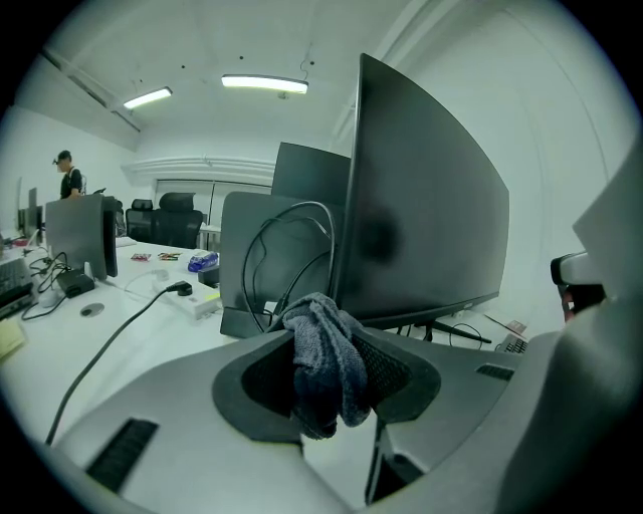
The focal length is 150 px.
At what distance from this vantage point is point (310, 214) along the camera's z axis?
0.258 m

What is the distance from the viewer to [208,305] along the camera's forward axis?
27.4 cm

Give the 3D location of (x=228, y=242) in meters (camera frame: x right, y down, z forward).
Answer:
(-0.164, -0.025, 0.241)

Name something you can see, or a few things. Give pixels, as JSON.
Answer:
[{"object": "cloth", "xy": [327, 366]}]

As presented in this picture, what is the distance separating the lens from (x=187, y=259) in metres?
0.555

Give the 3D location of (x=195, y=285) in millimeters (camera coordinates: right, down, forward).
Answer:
(-319, 74, 314)

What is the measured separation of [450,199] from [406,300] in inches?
6.22

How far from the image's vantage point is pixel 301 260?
273 mm

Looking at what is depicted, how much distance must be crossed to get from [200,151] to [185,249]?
304.3 centimetres

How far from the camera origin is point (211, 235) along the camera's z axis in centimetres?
277.4

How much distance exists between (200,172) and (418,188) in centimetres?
391.0

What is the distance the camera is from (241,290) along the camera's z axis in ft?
0.868

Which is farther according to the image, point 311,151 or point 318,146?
point 318,146

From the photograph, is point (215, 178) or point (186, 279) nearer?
point (186, 279)

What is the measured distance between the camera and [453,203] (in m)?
0.174

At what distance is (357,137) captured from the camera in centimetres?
12.1

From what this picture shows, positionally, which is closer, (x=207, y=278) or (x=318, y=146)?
(x=207, y=278)

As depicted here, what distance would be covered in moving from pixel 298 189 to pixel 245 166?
9.347 feet
